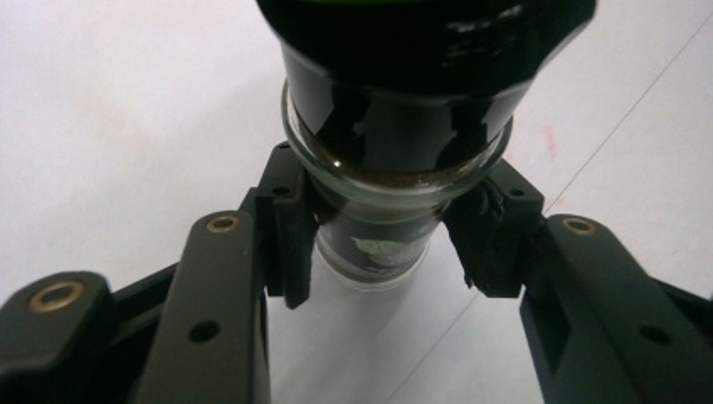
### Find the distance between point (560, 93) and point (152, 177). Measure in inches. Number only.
7.8

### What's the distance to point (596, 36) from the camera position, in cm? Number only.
20.6

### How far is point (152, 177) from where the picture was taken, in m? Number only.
0.149

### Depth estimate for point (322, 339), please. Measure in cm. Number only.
12.6

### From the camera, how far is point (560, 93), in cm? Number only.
18.5

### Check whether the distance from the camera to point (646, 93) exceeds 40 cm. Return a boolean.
false

